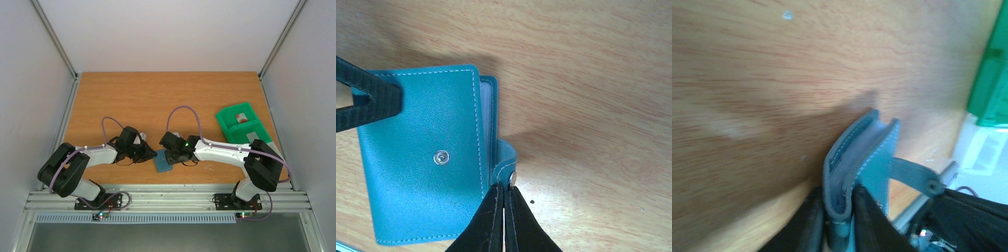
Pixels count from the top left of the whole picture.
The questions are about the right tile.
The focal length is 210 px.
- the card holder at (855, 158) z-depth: 11 cm.
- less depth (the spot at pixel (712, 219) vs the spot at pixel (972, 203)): The spot at pixel (712, 219).
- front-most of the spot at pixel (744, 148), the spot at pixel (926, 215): The spot at pixel (744, 148).
